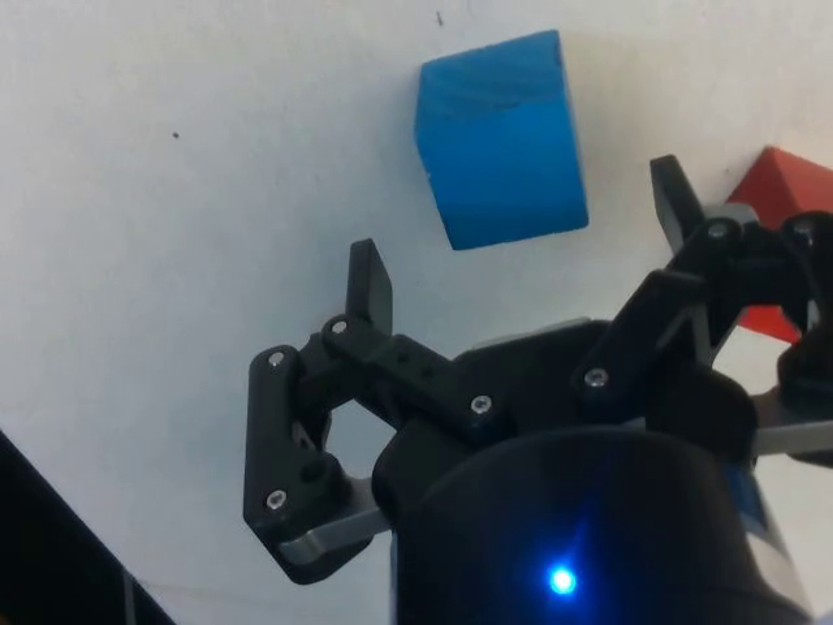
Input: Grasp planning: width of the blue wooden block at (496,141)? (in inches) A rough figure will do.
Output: 2 inches
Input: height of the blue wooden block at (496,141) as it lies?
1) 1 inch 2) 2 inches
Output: 2
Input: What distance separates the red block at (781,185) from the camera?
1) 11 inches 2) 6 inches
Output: 1
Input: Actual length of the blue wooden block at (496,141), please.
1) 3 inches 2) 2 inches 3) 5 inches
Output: 1
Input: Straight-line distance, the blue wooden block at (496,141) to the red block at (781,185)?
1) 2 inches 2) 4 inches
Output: 2
